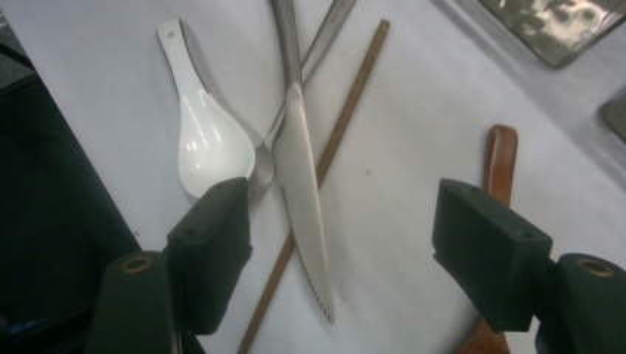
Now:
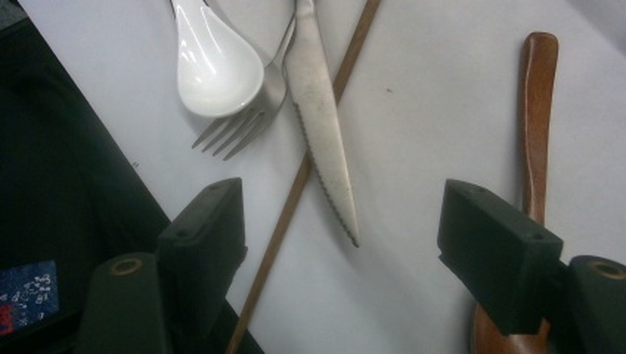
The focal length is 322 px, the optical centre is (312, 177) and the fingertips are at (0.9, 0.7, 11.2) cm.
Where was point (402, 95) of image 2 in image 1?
[379, 176]
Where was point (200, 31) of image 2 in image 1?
[200, 116]
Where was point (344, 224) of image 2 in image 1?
[321, 303]
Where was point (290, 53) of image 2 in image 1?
[279, 137]
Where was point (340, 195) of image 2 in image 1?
[318, 275]
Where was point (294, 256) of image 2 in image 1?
[276, 325]
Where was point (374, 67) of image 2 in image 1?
[355, 150]
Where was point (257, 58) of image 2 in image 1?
[249, 141]
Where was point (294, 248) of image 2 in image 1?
[276, 318]
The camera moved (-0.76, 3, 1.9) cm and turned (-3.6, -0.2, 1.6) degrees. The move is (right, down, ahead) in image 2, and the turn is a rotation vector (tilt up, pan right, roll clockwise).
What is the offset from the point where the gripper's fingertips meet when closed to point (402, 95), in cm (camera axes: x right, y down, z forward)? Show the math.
Same point in image 1: (379, 176)
Lens distortion: small
With the camera's turn undone = (379, 176) rotated by (3.6, 0.2, -1.6) degrees = (380, 154)
Disparity in y = 154 - 95 = 59 px
Pixels from centre = 154 - 177 = -23 px
Depth = (focal length * move down - pixels from centre * move ahead) / disparity = (322 * 3 - (-23) * 1.9) / 59 = (966 - (-43.7)) / 59 = 1009.7 / 59 = 17.1 cm
Right of the camera = (x - centre x) * depth / focal length = (402 - 312) * 17.1 / 322 = 4.8 cm
Down from the camera = (y - centre y) * depth / focal length = (95 - 177) * 17.1 / 322 = -4.4 cm
From the fingertips = (right, down, depth) - fingertips = (4.8, -4.4, 17.1) - (0.9, 0.7, 11.2) = (3.9, -5.1, 5.9) cm
Between the fingers? no
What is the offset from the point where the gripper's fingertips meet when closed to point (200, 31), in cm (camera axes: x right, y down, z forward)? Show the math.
Same point in image 1: (200, 116)
Lens distortion: small
With the camera's turn undone = (200, 116) rotated by (3.6, 0.2, -1.6) degrees = (198, 98)
Disparity in y = 98 - 31 = 67 px
Pixels from centre = 98 - 177 = -79 px
Depth = (focal length * move down - pixels from centre * move ahead) / disparity = (322 * 3 - (-79) * 1.9) / 67 = (966 - (-150.1)) / 67 = 1116.1 / 67 = 16.7 cm
Right of the camera = (x - centre x) * depth / focal length = (200 - 312) * 16.7 / 322 = -5.8 cm
Down from the camera = (y - centre y) * depth / focal length = (31 - 177) * 16.7 / 322 = -7.6 cm
From the fingertips = (right, down, depth) - fingertips = (-5.8, -7.6, 16.7) - (0.9, 0.7, 11.2) = (-6.7, -8.3, 5.5) cm
Between the fingers? no
